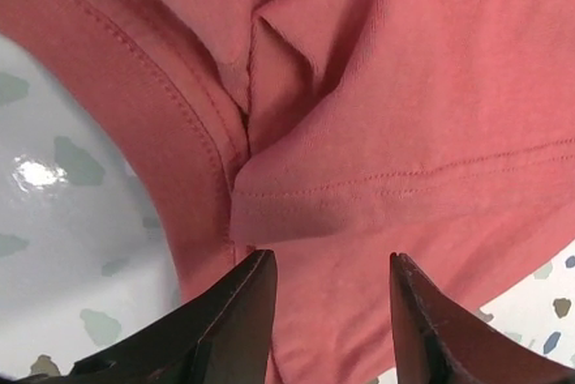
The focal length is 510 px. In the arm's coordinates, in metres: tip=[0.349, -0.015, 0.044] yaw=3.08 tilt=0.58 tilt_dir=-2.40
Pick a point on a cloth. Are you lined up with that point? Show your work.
Cloth: at (438, 60)
Going straight down, the gripper lands at: (312, 235)
Gap right in the picture ≈ 0.043 m
Gap up in the picture ≈ 0.051 m
Picture right, in the arm's axes = (cos(yaw), sin(yaw)) = (cos(3.08), sin(3.08)) = (-0.998, 0.062)
Picture up, in the arm's axes = (-sin(yaw), cos(yaw)) = (-0.062, -0.998)
Move = gap right × picture right + gap up × picture up = 0.043 × (-0.998, 0.062) + 0.051 × (-0.062, -0.998) = (-0.046, -0.048) m
Target = tip + move = (0.349, -0.015) + (-0.046, -0.048) = (0.303, -0.063) m
Length of the move = √((-0.046)² + (-0.048)²) = 0.066 m
Lined up (within 0.02 m)? 0.066 ≥ 0.02, so no
